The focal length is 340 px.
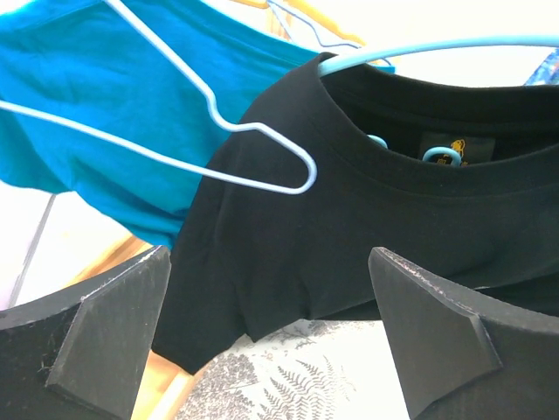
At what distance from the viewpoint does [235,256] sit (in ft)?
1.060

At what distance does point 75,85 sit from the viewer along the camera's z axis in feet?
1.035

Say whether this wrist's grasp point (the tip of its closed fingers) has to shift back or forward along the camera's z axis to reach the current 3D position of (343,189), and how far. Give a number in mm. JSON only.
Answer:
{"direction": "forward", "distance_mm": 101}

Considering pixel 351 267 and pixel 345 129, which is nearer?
pixel 345 129

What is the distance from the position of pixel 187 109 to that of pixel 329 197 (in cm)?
16.2

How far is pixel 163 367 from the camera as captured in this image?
47.9cm

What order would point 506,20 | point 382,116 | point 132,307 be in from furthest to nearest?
point 506,20, point 382,116, point 132,307

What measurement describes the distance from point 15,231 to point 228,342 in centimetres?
45.7

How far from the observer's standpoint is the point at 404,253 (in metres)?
0.257

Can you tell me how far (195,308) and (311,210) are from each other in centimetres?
18.1

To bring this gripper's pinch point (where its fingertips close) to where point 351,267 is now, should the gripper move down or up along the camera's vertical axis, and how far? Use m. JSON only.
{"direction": "down", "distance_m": 0.027}

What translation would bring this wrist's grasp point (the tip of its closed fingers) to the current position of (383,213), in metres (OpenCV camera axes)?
(0.082, -0.018, 0.099)

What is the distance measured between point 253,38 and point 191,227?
18.0 cm

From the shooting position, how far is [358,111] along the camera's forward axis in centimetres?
23.5

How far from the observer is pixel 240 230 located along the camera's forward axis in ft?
1.007

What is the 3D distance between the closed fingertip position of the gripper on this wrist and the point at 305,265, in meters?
0.157

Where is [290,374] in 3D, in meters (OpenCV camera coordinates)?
(0.026, 0.236, 0.500)

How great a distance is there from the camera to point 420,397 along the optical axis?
0.100 meters

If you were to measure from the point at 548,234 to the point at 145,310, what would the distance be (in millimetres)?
244

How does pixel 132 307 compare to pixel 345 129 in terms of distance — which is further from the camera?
pixel 345 129

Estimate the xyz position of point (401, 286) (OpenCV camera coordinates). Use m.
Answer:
(0.043, 0.025, 0.115)

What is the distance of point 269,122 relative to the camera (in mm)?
248

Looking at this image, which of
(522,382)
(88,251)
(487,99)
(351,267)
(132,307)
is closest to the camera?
(522,382)

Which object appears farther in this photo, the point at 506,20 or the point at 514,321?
the point at 506,20

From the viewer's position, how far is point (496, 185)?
0.215m

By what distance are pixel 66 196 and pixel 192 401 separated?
1.602ft

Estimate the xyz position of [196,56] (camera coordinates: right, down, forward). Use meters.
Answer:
(-0.066, -0.135, 0.295)
